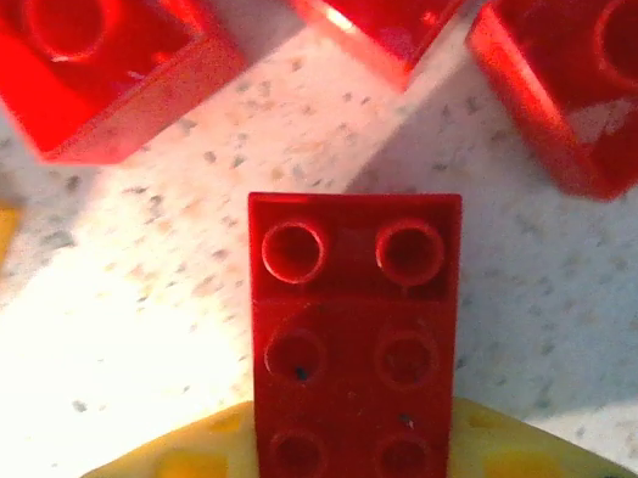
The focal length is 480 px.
Tell me: the spot at pixel x=70, y=213 or the spot at pixel x=61, y=102, which is nearer the camera? -> The spot at pixel x=61, y=102
Quick check: how far is the spot at pixel x=381, y=52 from the spot at pixel x=216, y=401? (in mm) -> 76mm
Now determine: the spot at pixel x=381, y=52 or the spot at pixel x=480, y=229, which is farther from the camera? -> The spot at pixel x=480, y=229
